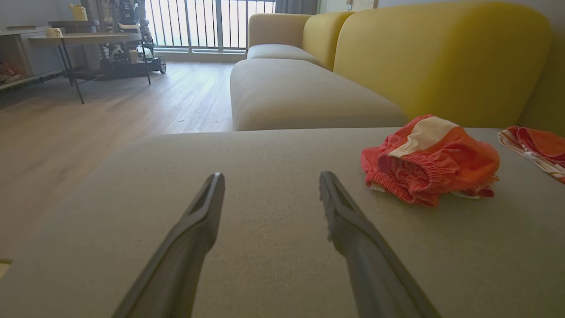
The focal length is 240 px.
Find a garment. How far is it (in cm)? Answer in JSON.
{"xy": [429, 163], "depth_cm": 27.5}
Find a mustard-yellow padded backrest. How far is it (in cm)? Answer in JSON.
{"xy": [447, 57], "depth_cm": 71.0}
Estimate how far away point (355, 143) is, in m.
0.455
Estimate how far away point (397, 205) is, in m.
0.304
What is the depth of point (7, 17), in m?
1.984
